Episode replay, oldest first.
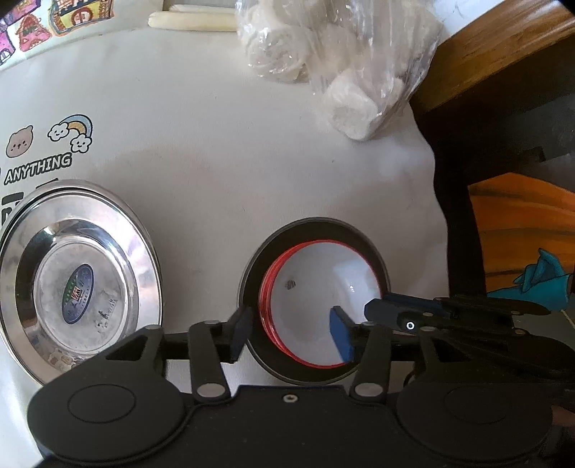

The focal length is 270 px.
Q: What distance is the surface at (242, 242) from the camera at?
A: roughly 22.9 cm
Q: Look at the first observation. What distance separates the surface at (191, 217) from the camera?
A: roughly 21.5 cm
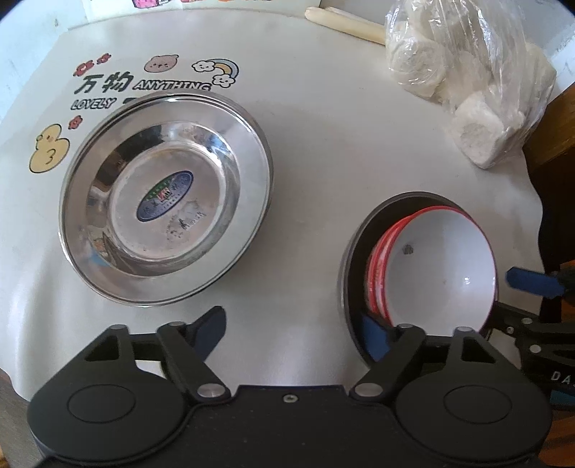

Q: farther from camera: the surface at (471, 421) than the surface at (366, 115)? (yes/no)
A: no
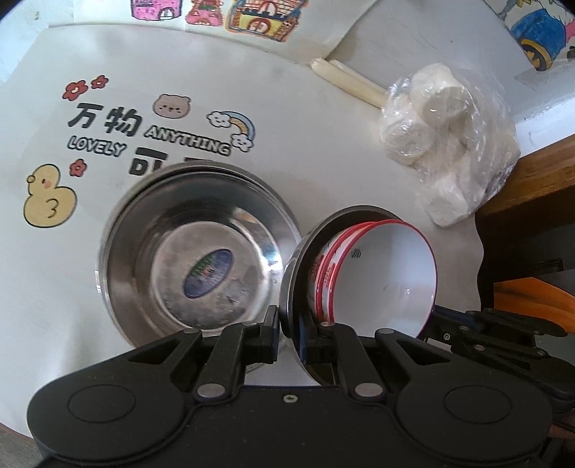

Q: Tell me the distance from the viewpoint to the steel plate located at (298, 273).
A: roughly 15.2 cm
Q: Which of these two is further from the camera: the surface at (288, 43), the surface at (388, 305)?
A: the surface at (288, 43)
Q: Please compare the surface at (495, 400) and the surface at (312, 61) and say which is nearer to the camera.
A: the surface at (495, 400)
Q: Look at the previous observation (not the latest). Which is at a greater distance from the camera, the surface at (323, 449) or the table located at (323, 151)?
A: the table located at (323, 151)
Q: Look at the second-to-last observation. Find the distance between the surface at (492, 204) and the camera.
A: roughly 23.5 cm
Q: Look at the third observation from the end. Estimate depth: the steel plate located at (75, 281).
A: roughly 16.3 cm
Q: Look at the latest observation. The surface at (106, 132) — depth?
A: roughly 19.9 cm
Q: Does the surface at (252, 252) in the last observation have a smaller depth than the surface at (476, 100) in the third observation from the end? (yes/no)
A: yes
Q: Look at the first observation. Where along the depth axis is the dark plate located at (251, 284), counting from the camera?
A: roughly 18.0 cm
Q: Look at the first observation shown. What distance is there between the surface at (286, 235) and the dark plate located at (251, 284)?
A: roughly 4.2 cm
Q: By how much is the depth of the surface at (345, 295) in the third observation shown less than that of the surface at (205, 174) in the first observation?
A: 4.4 cm
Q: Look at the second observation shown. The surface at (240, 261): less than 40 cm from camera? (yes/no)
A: yes
